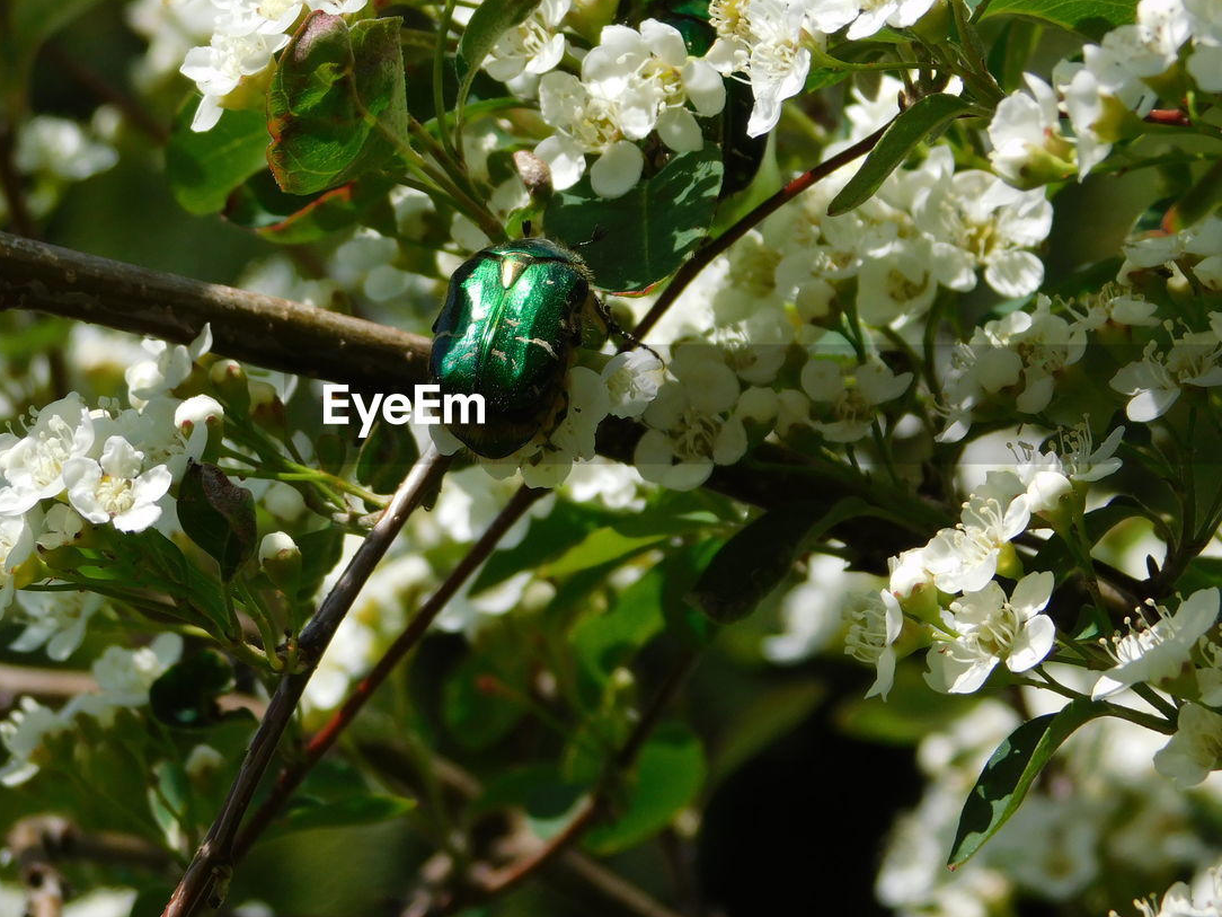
What does the green leaf seen at (336, 103) measure across? Use a full sentence. Answer: A gripper closing on the green leaf seen at (336, 103) needs an opening of about 1.1 cm.
How big is the iridescent beetle shell seen at (511, 340) along its longest side? Use a full sentence. Answer: Measured along its longest side, the iridescent beetle shell seen at (511, 340) is about 1.8 cm.
In the real world, how wide is the iridescent beetle shell seen at (511, 340)? Use a full sentence. Answer: A grasp on the iridescent beetle shell seen at (511, 340) requires a jaw opening of about 1.1 cm.
Estimate depth: the flower cluster seen at (65, 491). Use a full sentence. Answer: The z-distance from the camera to the flower cluster seen at (65, 491) is 17.4 cm.
